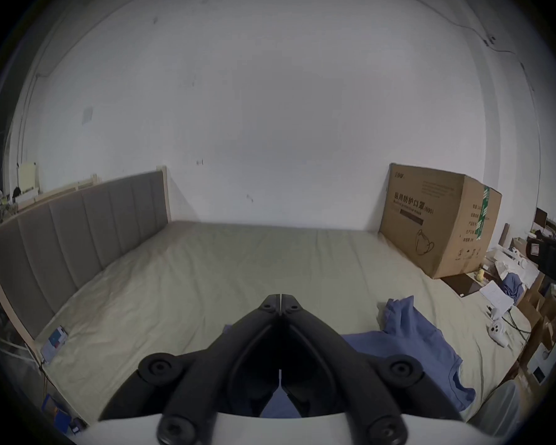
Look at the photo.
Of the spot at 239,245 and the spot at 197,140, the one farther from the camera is the spot at 197,140.
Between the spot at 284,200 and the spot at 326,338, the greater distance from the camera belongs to the spot at 284,200.
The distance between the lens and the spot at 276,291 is 55.0 centimetres.
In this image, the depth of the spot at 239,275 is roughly 61.8 centimetres.
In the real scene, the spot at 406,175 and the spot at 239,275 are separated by 104.4 centimetres, point to point.
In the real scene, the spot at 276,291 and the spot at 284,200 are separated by 65.7 centimetres, point to point.
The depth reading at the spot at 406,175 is 84.4 centimetres.
